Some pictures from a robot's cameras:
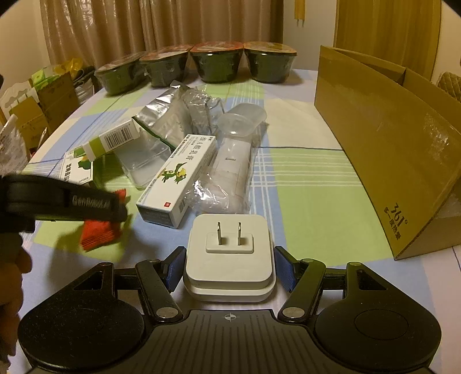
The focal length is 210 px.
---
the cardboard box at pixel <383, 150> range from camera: 17.3 centimetres
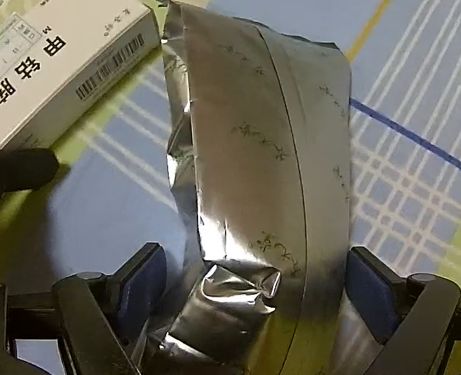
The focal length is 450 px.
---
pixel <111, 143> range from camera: 18.4 centimetres
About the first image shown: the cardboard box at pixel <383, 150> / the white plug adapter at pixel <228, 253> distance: 18.2 centimetres
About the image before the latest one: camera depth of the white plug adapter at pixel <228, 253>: 12.4 centimetres
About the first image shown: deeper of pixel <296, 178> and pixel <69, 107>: pixel <69, 107>
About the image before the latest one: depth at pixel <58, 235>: 19.0 centimetres
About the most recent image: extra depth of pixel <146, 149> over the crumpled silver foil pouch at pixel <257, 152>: 6.7 centimetres
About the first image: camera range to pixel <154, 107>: 26.0 centimetres
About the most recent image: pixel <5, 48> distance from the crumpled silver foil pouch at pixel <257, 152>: 12.8 centimetres
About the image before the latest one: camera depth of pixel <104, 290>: 6.2 centimetres
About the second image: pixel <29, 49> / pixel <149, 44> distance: 5.3 centimetres
